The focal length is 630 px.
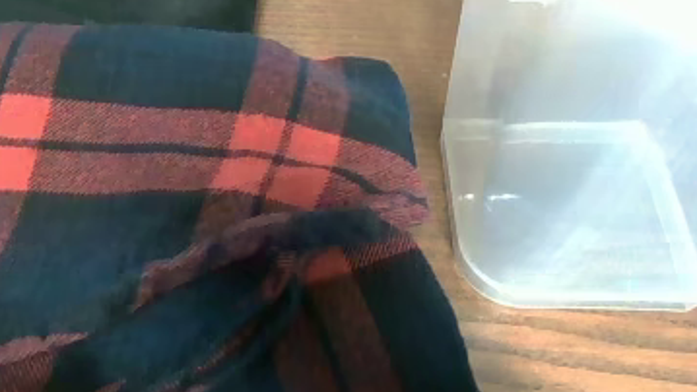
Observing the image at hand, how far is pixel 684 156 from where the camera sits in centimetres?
13.0

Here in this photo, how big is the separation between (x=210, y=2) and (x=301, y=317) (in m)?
0.14

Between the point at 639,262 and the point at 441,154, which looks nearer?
the point at 639,262

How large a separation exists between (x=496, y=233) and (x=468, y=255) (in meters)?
0.02

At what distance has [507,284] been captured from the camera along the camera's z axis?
201 millimetres

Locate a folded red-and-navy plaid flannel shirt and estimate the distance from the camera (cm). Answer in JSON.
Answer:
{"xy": [33, 202], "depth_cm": 15.7}

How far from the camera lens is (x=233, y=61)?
17.9cm

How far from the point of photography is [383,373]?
15.9 cm

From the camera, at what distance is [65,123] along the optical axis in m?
0.17

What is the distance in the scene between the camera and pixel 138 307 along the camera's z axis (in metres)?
0.15

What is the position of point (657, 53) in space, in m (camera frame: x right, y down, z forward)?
(0.048, -0.022, 0.106)

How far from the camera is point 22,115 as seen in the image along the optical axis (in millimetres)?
165

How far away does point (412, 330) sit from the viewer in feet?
0.53

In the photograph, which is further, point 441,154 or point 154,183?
point 441,154

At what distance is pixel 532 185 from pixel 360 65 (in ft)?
0.23

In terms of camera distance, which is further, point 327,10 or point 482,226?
point 327,10

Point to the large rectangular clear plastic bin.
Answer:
[655,123]

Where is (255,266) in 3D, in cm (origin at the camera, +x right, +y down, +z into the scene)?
(-2.4, 1.8, 15.6)
